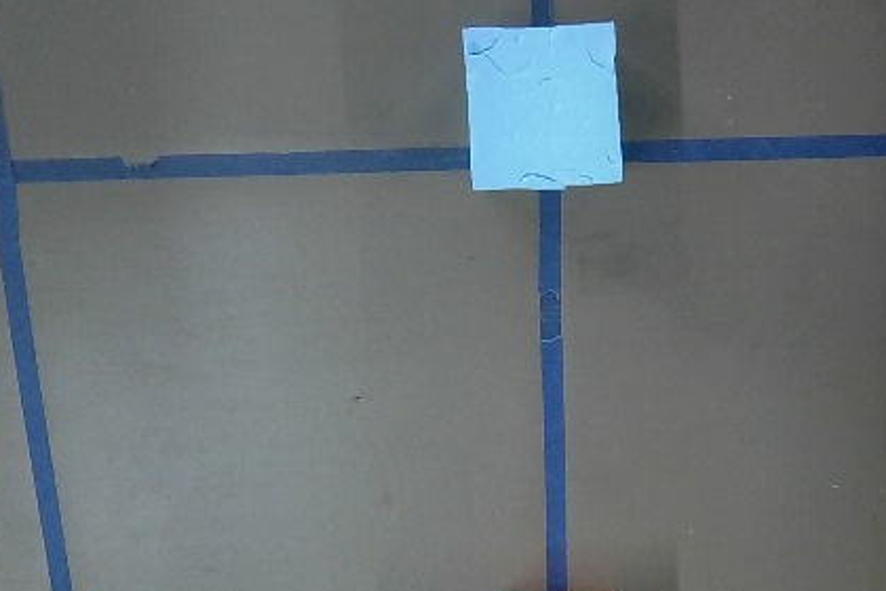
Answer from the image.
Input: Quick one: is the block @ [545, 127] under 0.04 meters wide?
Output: no
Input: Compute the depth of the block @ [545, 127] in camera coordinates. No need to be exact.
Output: 38 centimeters
